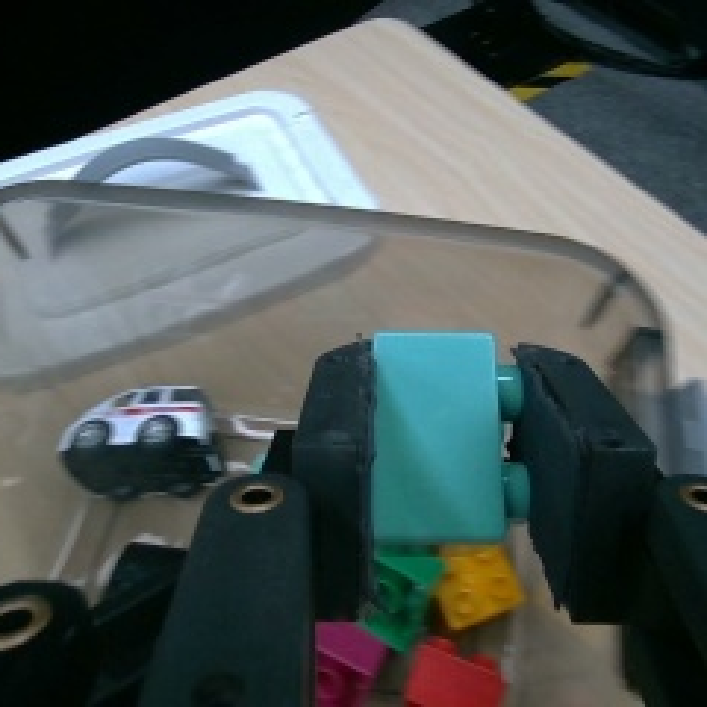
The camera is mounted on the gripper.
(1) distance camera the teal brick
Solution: 9.5 cm
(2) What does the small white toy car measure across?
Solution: 6.1 cm
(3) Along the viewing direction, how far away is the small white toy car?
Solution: 26.1 cm
